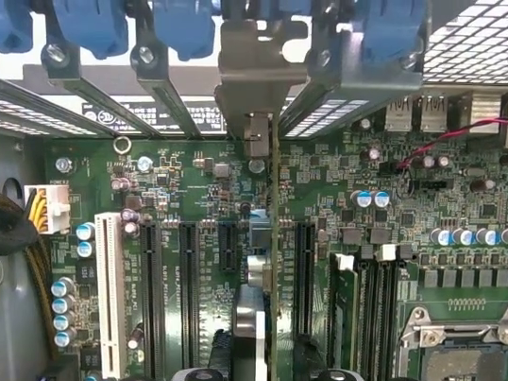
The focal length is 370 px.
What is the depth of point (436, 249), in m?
0.206
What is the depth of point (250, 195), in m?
0.199
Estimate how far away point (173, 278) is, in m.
0.202
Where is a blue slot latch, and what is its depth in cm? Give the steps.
Pixel: (96, 23)
Opposite edges: (60, 29), (127, 29)
Size in pixels = 127 − 60 = 67 px
Actual size ≈ 1.3 cm
Depth = focal length × actual size / size in pixels = 370 × 1.3 / 67 = 7.2 cm
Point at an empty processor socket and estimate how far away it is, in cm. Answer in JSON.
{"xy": [459, 341], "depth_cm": 21.2}
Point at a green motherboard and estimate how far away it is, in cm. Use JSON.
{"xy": [181, 189], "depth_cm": 19.7}
